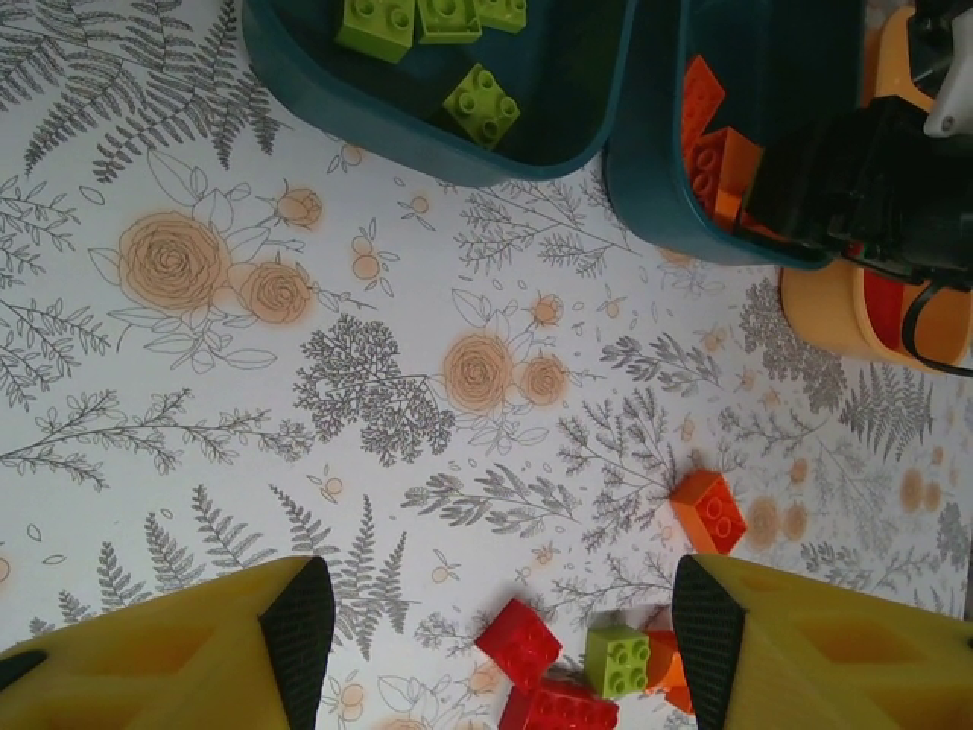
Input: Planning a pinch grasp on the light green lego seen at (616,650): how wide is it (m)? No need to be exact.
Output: 0.04 m
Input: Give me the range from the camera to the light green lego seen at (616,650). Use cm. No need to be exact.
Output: 33 cm
